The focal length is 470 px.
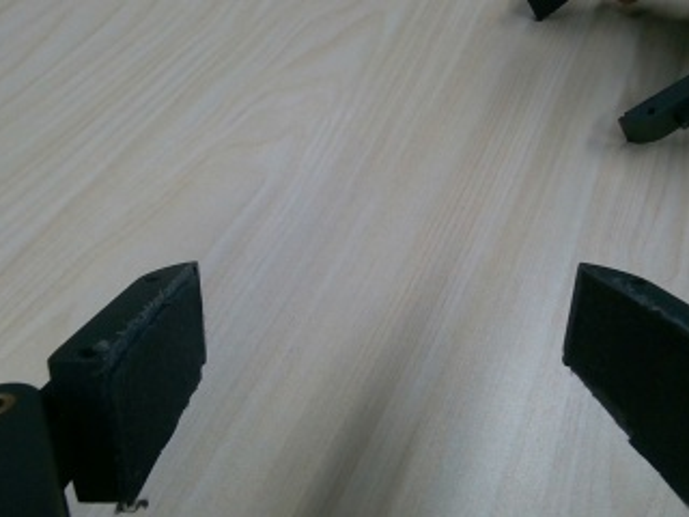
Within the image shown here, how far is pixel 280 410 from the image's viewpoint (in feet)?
0.49

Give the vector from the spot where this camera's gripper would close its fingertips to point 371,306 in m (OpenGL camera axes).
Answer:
(0.000, -0.010, -0.056)

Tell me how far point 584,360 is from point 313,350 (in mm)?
91

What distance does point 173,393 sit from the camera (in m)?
0.08

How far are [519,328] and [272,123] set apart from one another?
13.5 cm

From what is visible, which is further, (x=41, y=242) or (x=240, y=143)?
(x=240, y=143)

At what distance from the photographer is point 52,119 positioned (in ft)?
0.67

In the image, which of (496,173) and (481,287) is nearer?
(481,287)

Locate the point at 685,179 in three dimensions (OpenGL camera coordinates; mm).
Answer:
(153, 35, -208)

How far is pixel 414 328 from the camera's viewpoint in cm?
16.6

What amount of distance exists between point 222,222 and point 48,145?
0.281ft

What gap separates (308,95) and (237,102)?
0.108ft

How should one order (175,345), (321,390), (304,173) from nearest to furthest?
(175,345)
(321,390)
(304,173)

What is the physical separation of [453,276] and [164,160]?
0.418 ft

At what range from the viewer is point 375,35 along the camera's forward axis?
24.5 centimetres

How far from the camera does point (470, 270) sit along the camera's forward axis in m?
0.18

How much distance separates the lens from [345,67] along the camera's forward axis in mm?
231

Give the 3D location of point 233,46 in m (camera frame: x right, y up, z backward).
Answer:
(-0.056, 0.106, -0.233)

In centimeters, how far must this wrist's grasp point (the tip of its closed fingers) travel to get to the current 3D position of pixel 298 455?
6.6

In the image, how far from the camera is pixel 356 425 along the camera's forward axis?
14.9 cm

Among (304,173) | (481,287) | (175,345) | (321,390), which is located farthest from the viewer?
(304,173)

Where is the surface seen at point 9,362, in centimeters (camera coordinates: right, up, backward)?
(-10.9, -3.4, -15.2)

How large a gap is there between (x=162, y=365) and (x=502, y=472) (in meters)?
0.12

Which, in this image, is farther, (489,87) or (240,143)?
(489,87)

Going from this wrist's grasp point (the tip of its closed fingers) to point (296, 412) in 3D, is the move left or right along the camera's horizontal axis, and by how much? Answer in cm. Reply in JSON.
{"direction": "left", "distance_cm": 2.5}

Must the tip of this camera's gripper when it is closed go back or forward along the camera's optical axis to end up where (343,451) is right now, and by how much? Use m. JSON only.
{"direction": "forward", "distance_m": 0.032}

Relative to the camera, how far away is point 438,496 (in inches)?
5.54
